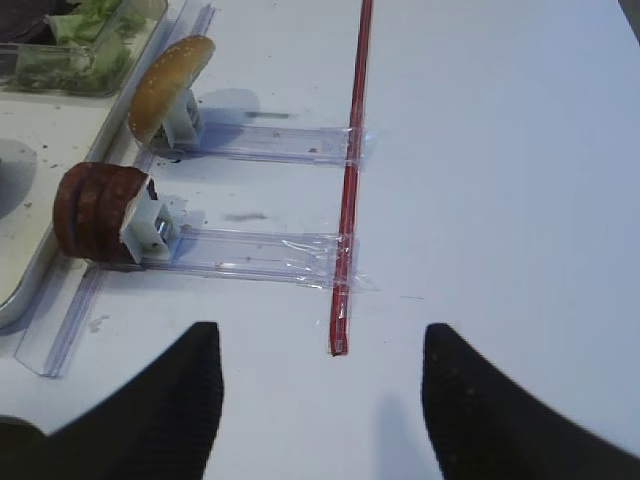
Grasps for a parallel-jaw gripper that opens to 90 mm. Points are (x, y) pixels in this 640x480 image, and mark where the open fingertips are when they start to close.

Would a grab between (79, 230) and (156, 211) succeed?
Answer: No

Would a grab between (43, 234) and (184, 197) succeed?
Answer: Yes

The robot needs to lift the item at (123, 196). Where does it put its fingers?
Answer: [[42, 254], [176, 190]]

